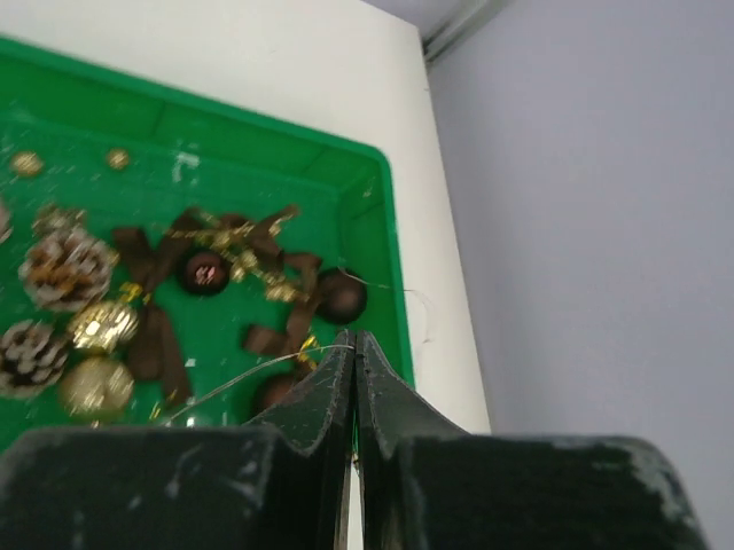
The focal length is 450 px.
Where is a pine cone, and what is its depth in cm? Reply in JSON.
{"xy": [64, 274], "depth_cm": 25.2}
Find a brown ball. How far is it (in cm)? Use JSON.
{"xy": [342, 304], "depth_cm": 35.3}
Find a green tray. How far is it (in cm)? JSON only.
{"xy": [208, 154], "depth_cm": 34.9}
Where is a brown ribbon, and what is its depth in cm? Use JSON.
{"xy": [154, 352], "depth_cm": 28.7}
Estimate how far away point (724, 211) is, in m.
0.365
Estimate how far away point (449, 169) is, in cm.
60.6
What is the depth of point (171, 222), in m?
0.327
